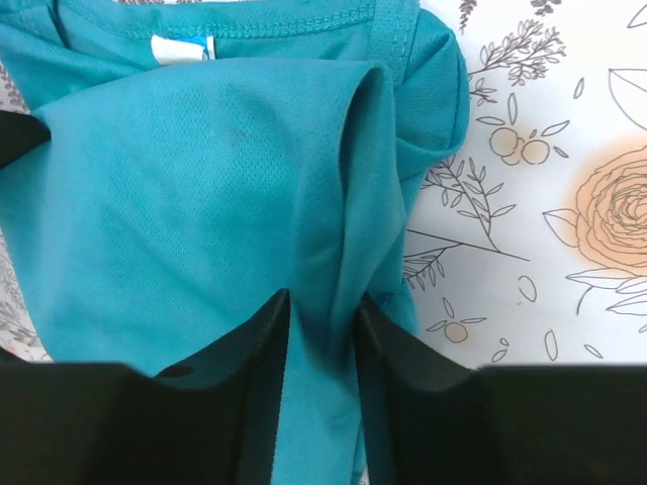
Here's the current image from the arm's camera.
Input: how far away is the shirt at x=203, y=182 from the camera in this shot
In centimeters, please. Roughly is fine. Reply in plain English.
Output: The camera sees the shirt at x=203, y=182 at a depth of 14 cm.
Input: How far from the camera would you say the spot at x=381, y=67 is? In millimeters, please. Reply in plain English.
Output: The spot at x=381, y=67 has a depth from the camera of 113 mm.
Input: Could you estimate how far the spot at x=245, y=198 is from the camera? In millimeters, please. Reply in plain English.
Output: The depth of the spot at x=245, y=198 is 139 mm.
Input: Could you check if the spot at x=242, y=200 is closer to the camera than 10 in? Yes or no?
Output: Yes.
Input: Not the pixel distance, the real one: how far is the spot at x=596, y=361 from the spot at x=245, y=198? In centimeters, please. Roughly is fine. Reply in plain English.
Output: distance from the spot at x=596, y=361 to the spot at x=245, y=198 is roughly 14 cm
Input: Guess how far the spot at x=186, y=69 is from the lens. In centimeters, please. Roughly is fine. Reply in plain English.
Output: The spot at x=186, y=69 has a depth from the camera of 14 cm.
